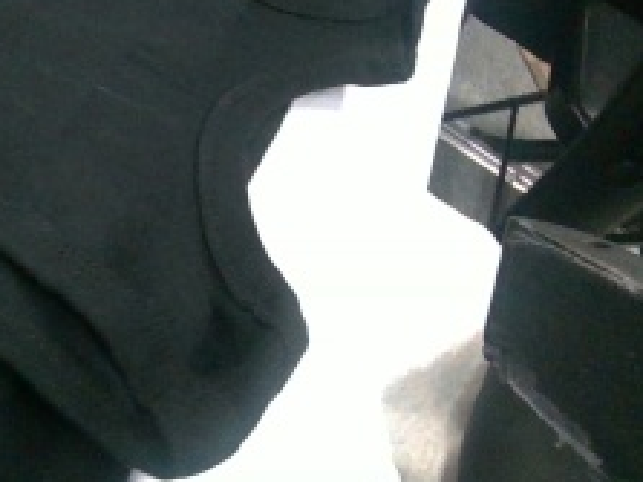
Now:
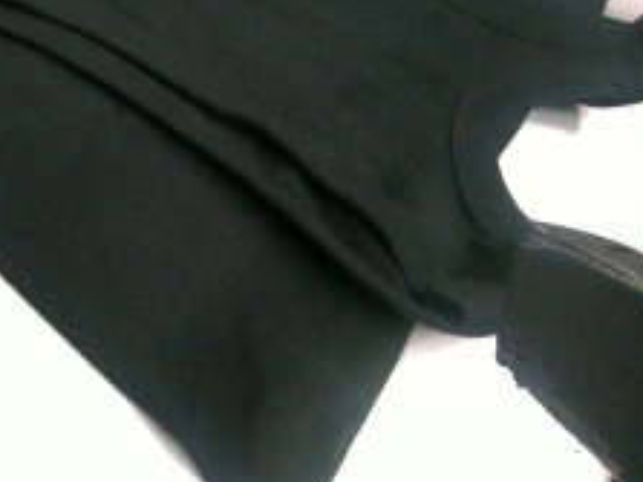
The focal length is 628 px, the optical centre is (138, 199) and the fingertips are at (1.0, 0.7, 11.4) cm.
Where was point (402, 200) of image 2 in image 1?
[131, 271]
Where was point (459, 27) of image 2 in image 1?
[215, 5]
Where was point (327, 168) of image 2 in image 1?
[34, 251]
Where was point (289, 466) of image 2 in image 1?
out of view
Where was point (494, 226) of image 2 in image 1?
[238, 282]
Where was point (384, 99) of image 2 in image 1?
[121, 124]
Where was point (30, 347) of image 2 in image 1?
out of view
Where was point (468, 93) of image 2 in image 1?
[221, 97]
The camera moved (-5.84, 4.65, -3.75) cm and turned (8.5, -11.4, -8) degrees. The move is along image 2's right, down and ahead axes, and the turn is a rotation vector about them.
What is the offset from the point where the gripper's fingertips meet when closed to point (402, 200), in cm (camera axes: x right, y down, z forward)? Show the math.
In image 1: (131, 271)
Lens distortion: small
With the camera's turn undone = (131, 271) rotated by (-8.5, 11.4, 8) degrees = (242, 377)
Shift in y = 377 − 200 = 177 px
Pixels from centre = 377 − 199 = 178 px
Depth = (focal length × move down − pixels from centre × move ahead) / shift = (628 × 4.65 − 178 × (-3.75)) / 177 = (2920.2 − (-667.5)) / 177 = 3587.7 / 177 = 20.3 cm
Right of the camera = (x − centre x) × depth / focal length = (402 − 138) × 20.3 / 628 = 8.5 cm
Down from the camera = (y − centre y) × depth / focal length = (200 − 199) × 20.3 / 628 = 0.0 cm
From the fingertips = (right, down, depth) − fingertips = (8.5, 0.0, 20.3) − (1.0, 0.7, 11.4) = (7.5, -0.7, 8.9) cm
Between the fingers? no
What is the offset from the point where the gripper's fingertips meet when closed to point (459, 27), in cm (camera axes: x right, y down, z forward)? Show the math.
In image 1: (215, 5)
Lens distortion: small
With the camera's turn undone = (215, 5) rotated by (-8.5, 11.4, 8) degrees = (362, 118)
Shift in x = 362 − 459 = -97 px
Pixels from centre = 362 − 138 = 224 px
Depth = (focal length × move right − pixels from centre × move ahead) / shift = (628 × (-5.84) − 224 × (-3.75)) / (-97) = (-3667.52 − (-840)) / (-97) = -2827.52 / (-97) = 29.1 cm
Right of the camera ≈ 15.0 cm
Down from the camera ≈ -8.1 cm
From the fingertips = (right, down, depth) − fingertips = (15.0, -8.1, 29.1) − (1.0, 0.7, 11.4) = (14.0, -8.8, 17.7) cm
Between the fingers? no
